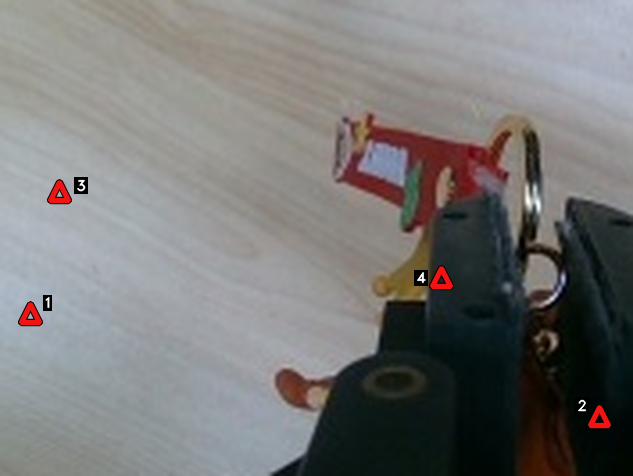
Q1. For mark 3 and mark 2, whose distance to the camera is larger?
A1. Mark 3

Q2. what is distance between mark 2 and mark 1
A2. 9.6 in

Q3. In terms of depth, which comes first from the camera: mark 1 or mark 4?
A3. Mark 4

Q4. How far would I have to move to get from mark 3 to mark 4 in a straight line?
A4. 8.7 in

